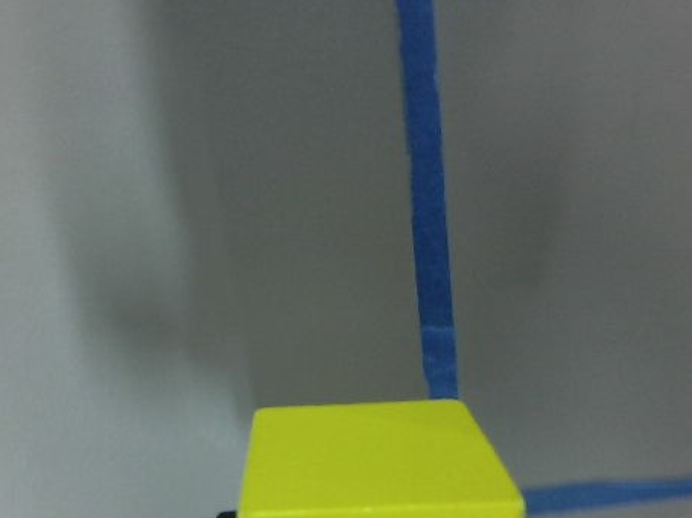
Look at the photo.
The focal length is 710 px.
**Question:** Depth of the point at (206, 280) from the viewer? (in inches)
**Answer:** 7.9 inches

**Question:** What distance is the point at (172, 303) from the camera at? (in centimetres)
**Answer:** 20.1 centimetres

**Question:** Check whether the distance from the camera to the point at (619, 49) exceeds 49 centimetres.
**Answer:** no

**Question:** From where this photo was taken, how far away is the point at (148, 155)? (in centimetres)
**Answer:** 19.3 centimetres

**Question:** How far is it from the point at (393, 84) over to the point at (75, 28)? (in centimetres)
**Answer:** 8.5 centimetres

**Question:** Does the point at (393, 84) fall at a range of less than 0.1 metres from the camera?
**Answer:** no

